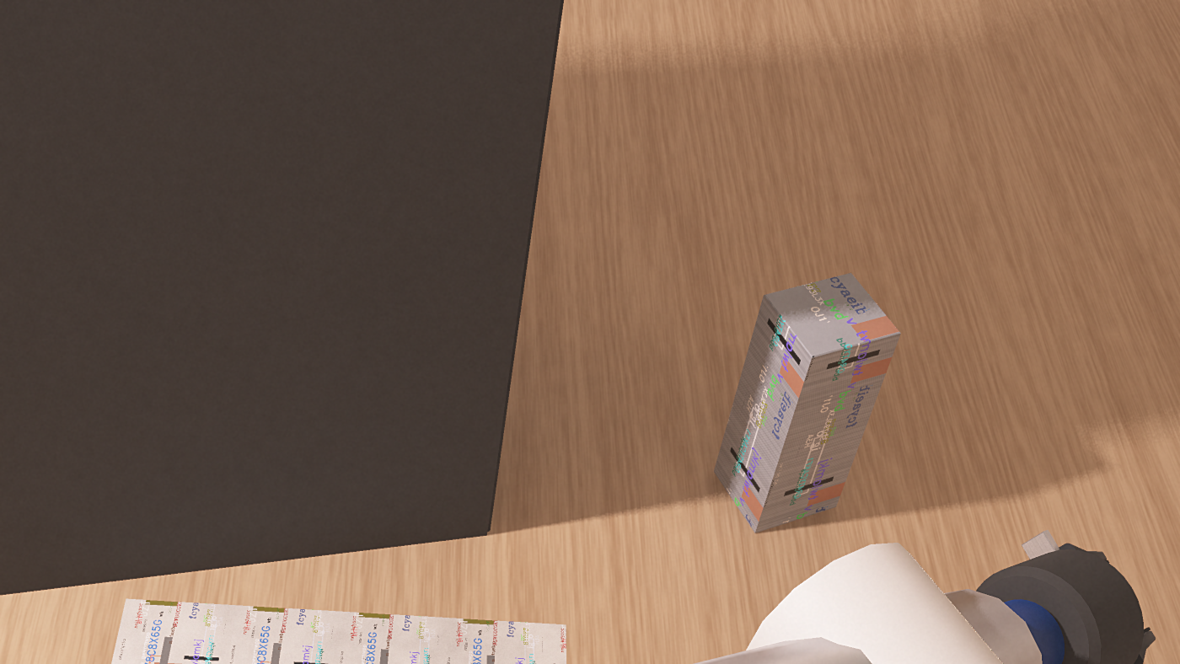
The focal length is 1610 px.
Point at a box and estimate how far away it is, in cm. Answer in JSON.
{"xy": [804, 399], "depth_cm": 109.3}
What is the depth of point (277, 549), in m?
1.109
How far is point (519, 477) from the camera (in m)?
1.200
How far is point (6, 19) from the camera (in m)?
0.770
